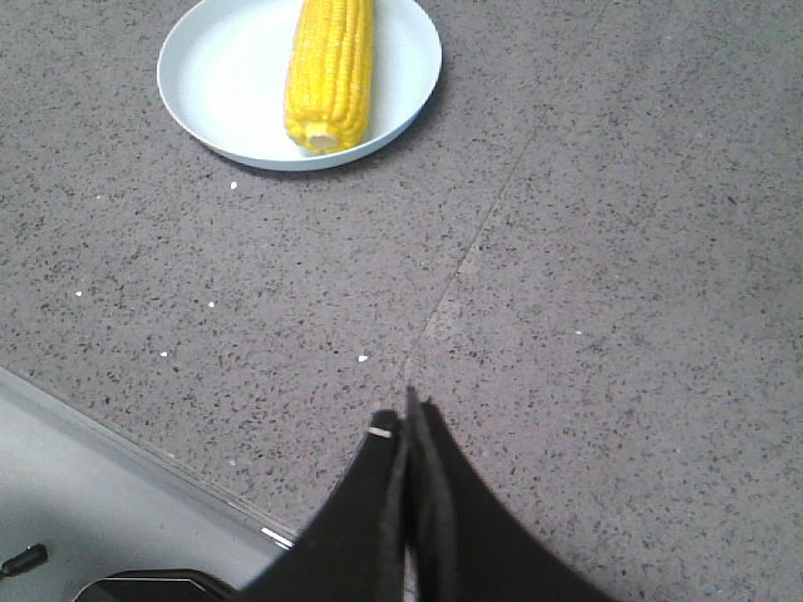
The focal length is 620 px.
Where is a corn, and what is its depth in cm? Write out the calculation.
Pixel: (328, 88)
Edges: (287, 73), (370, 77)
Size in the image = √((370 - 287)² + (77 - 73)²) = 83 px
Real size ≈ 4.9 cm
Distance from the camera = focal length × real size / size in the image = 620 × 4.9 / 83 = 36.6 cm
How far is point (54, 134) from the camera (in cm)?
39.9
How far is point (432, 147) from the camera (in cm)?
39.2
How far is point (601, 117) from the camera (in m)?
0.403
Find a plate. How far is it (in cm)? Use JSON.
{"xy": [223, 57], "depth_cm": 43.1}
